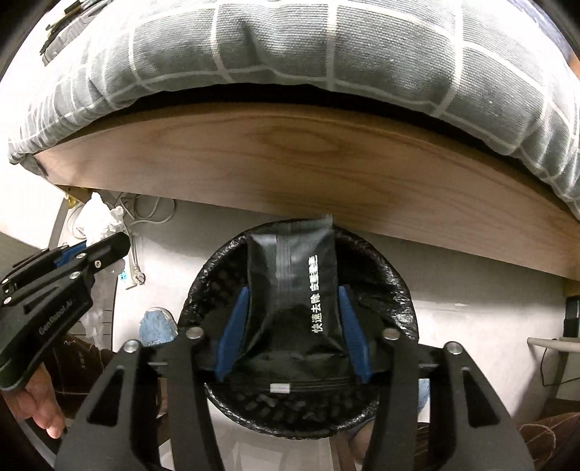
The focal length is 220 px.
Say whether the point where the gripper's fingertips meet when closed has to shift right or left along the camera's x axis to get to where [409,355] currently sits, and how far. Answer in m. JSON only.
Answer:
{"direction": "right", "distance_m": 0.038}

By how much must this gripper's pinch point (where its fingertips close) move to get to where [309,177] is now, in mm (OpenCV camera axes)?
(11, -85, 52)

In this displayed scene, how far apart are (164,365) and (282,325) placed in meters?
0.056

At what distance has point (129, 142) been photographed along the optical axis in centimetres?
16.3

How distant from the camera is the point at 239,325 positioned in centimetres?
8.9

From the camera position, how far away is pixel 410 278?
483 millimetres

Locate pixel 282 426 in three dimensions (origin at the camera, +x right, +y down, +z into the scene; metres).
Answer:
(-0.016, 0.238, 0.202)

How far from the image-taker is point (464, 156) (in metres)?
0.103

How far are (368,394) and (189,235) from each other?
1.791 ft

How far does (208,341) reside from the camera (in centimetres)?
7.2

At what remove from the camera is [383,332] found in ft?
0.249

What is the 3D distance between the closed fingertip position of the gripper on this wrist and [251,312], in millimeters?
35

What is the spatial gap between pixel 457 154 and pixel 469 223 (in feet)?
0.361

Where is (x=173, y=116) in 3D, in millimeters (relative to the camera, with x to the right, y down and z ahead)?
(-89, -87, 128)

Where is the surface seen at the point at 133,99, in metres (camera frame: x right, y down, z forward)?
(-0.100, -0.084, 0.091)

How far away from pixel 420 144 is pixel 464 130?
3.9 centimetres

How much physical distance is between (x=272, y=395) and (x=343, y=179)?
1.005 feet

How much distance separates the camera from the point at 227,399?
0.725ft

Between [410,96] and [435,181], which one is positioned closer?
[410,96]

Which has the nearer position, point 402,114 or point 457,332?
point 402,114

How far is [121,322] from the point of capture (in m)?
0.496

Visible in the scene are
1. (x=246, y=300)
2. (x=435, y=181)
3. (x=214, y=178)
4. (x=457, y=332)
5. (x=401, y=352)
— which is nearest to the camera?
(x=401, y=352)

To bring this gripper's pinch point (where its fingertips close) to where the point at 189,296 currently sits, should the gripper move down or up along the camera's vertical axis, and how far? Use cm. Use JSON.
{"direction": "down", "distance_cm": 3.9}

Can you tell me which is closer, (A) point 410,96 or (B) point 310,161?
(A) point 410,96

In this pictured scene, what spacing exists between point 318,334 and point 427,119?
0.431ft

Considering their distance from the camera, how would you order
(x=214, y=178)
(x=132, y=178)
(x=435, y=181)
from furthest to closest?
(x=132, y=178) > (x=214, y=178) > (x=435, y=181)

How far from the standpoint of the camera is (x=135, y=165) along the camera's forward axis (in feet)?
0.692
